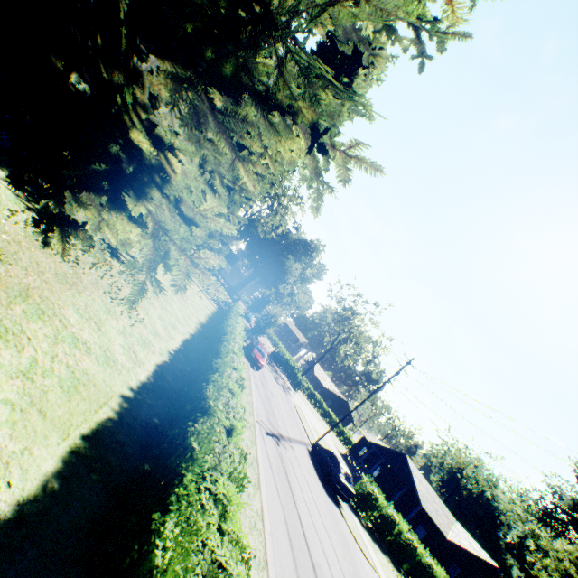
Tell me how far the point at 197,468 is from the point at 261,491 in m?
6.90

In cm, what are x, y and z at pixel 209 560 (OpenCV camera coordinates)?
(-83, 282, 301)

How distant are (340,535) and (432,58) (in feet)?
64.7

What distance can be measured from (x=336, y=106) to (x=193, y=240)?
4.57m

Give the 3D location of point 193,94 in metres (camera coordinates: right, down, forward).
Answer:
(-1.44, -2.95, 4.38)

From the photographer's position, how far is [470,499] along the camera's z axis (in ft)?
171

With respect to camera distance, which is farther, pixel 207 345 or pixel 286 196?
pixel 286 196

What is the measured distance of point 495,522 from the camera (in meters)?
52.3

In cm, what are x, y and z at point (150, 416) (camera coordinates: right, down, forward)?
(-338, 312, 705)

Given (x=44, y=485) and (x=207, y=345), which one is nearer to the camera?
(x=44, y=485)

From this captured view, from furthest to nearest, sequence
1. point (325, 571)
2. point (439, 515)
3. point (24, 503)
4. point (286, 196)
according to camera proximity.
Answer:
point (286, 196)
point (439, 515)
point (325, 571)
point (24, 503)

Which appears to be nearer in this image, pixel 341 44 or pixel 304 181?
pixel 304 181

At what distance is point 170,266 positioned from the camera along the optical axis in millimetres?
6695

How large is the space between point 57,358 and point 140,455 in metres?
2.52

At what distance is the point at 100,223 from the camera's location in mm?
4363

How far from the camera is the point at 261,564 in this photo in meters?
6.75

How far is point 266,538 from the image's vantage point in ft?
25.5

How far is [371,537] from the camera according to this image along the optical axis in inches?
821

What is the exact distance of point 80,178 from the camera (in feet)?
13.6

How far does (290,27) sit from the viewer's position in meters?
3.78

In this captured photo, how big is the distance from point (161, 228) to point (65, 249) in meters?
1.25

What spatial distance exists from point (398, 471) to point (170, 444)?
3512cm

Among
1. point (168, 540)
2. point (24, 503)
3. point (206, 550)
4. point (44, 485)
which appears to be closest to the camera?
point (168, 540)
